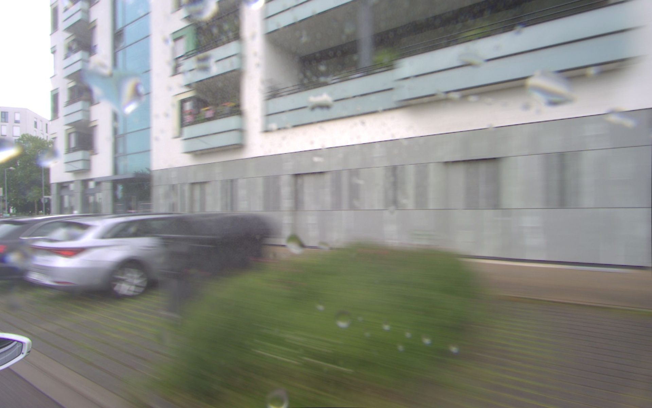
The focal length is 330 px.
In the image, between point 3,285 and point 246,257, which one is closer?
point 246,257

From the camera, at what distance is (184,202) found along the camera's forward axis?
1519 cm

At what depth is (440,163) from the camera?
9212 mm

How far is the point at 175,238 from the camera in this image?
393 cm

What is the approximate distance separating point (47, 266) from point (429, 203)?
8391 millimetres

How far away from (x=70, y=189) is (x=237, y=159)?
1593 cm

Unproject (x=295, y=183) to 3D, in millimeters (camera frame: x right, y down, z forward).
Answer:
(-1122, -937, 11993)

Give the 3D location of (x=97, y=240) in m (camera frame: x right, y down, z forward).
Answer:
(-3.85, 0.48, 5.61)

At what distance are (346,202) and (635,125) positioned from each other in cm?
710

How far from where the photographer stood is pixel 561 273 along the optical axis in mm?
7140

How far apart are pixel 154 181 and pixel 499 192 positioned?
1518 centimetres

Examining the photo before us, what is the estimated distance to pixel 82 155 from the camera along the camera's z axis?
783 inches

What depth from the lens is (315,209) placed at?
11560 mm

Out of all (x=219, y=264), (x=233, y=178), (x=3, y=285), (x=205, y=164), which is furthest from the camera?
(x=205, y=164)

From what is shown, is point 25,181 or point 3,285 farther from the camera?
point 25,181

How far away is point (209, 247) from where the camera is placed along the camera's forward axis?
3.72 meters

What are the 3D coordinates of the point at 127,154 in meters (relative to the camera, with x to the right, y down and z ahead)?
(-10.81, -2.91, 18.09)

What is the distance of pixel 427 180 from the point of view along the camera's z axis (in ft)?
30.7

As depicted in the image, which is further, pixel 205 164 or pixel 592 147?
pixel 205 164

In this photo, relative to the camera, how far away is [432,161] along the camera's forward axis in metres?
9.30

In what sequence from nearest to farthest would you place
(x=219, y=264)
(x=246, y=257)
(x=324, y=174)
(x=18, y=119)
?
1. (x=219, y=264)
2. (x=246, y=257)
3. (x=324, y=174)
4. (x=18, y=119)

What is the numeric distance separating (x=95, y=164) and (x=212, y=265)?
20.3m

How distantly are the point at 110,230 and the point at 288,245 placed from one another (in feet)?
21.9
